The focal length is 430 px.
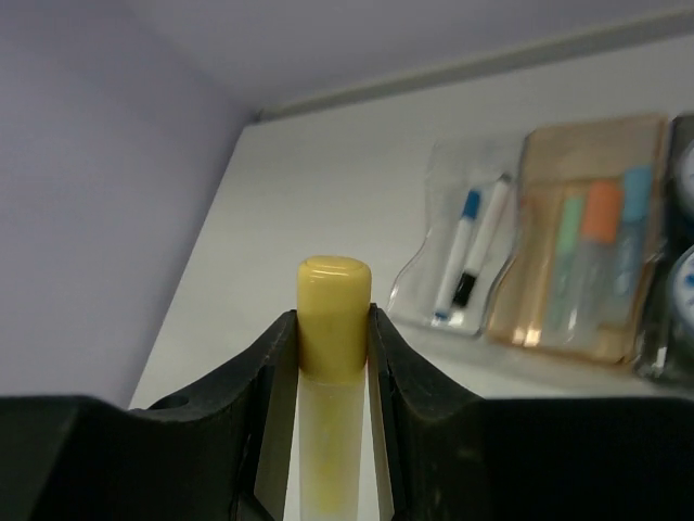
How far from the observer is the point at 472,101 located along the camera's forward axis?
44.5 centimetres

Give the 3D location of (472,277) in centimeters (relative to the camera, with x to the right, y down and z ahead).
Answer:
(10.2, 1.1, 35.6)

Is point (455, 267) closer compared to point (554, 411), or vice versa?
point (554, 411)

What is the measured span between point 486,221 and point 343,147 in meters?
0.251

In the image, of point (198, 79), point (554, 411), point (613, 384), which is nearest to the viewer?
point (554, 411)

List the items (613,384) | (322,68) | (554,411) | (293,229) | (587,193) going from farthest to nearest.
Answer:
(322,68)
(293,229)
(587,193)
(613,384)
(554,411)

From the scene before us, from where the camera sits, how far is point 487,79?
1.454 feet

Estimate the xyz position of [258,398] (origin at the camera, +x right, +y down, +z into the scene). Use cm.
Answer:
(-1.7, 2.6, 8.2)

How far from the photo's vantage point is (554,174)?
319mm

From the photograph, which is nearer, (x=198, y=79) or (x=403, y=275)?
(x=403, y=275)

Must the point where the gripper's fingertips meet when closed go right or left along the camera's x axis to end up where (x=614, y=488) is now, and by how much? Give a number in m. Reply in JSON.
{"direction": "right", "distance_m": 0.024}

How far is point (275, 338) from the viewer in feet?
0.377

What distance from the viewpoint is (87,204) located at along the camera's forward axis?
59.1 centimetres

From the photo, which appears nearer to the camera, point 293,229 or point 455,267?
point 455,267

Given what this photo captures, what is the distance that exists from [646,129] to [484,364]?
19.3 cm

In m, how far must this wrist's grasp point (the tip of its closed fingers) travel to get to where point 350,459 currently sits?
0.055

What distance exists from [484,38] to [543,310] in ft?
1.041

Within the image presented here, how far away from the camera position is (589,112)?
0.359 m

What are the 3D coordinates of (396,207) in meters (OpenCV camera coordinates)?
(0.050, -0.059, 0.452)

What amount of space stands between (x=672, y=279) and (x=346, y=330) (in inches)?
7.40

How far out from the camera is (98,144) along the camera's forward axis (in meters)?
0.592

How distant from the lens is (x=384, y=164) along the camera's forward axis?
0.490 metres

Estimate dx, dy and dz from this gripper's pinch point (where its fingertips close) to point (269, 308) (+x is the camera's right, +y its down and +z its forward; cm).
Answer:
(-9.0, 3.5, 36.5)

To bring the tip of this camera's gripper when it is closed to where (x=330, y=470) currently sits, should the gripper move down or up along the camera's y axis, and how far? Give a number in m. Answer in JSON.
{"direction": "down", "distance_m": 0.056}

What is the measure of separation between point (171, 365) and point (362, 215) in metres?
0.347

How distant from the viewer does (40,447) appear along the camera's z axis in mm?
32

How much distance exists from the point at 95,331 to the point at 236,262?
0.235 meters
